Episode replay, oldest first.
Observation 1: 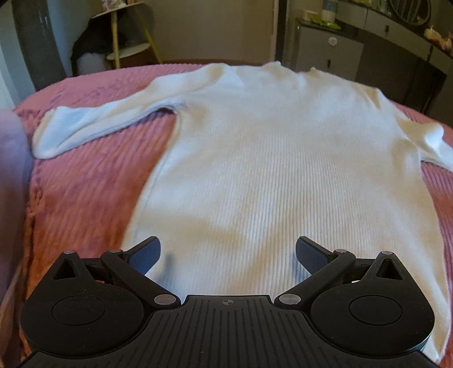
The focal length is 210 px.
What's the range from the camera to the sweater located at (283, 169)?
24.2cm.
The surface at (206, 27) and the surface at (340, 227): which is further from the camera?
The surface at (206, 27).
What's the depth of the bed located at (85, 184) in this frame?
22.2cm.
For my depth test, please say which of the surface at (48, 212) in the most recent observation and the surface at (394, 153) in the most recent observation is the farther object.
The surface at (394, 153) in the most recent observation.
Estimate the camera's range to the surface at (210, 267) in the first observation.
16.5cm.
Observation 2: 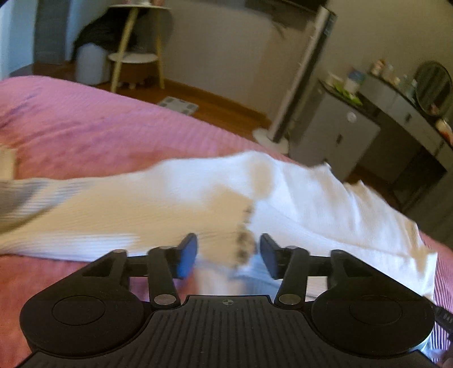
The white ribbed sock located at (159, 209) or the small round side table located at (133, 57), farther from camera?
The small round side table.
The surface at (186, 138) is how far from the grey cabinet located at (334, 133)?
103.7cm.
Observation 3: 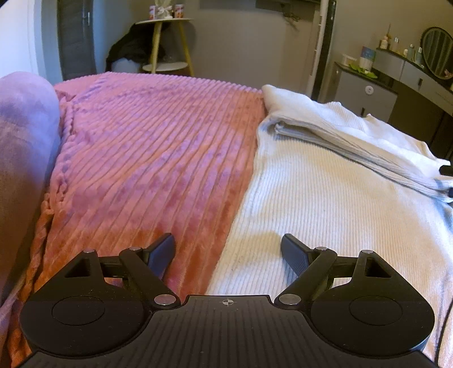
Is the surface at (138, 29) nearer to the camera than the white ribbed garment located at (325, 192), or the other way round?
The white ribbed garment located at (325, 192).
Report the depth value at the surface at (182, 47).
145.5cm.
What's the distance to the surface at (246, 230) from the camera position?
15.8cm.
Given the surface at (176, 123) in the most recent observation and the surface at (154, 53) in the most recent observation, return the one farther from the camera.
The surface at (154, 53) in the most recent observation.
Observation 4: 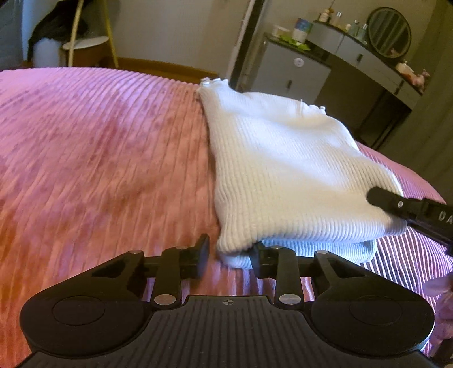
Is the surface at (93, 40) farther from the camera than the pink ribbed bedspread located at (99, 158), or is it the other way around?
The surface at (93, 40).
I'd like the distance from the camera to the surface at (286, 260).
8.8cm.
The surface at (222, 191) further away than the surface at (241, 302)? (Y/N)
Y.
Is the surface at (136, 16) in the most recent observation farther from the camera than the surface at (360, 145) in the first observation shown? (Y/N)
Y.
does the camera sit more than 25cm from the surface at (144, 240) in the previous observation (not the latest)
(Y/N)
N.
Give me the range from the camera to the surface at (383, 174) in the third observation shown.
23.1cm.
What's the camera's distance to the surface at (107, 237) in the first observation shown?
17.8cm.
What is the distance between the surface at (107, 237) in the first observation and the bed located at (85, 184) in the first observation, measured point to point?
9.2cm.
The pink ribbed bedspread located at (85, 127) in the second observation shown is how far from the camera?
25.0cm.
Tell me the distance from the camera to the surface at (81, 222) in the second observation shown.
14.7cm.
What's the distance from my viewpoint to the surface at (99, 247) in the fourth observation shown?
13.1cm.
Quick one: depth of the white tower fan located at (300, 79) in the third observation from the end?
106.7cm.
